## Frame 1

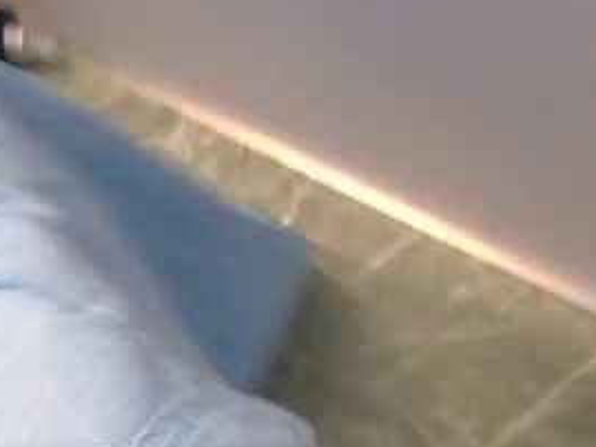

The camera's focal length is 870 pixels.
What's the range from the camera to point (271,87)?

24.7 inches

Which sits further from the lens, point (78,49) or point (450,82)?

point (78,49)

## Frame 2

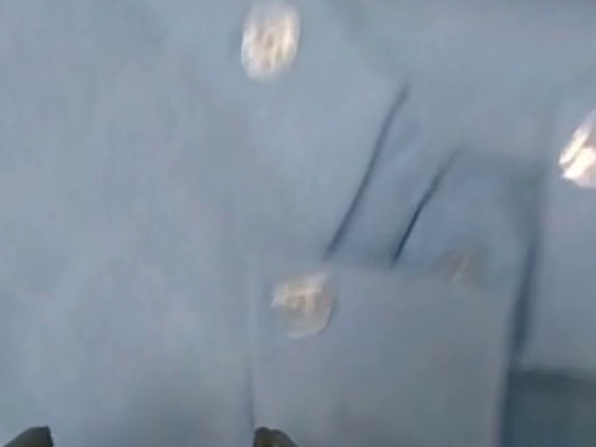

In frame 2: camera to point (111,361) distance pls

7.7 inches

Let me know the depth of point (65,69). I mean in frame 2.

7.5 inches

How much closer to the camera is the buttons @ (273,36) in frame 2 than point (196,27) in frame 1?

17.0 inches

